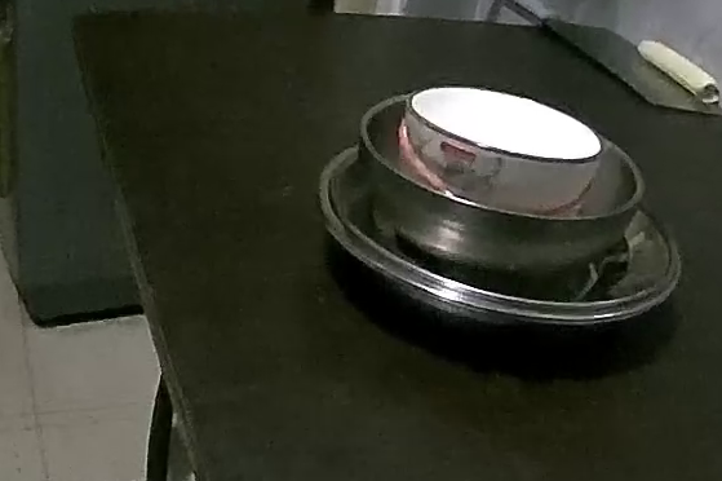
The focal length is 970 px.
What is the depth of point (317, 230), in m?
0.461
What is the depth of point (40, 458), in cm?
136.5
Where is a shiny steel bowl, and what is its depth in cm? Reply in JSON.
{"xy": [446, 228], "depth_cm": 38.4}
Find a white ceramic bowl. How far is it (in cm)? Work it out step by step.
Pixel: (488, 145)
Endpoints: (403, 127), (595, 172)
Size in the image = sqrt((595 - 403)^2 + (172 - 127)^2) = 197 px
True size: about 8.3 cm
Distance from the camera = focal length * true size / size in the image = 970 * 8.3 / 197 = 40.9 cm
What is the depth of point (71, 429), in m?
1.428
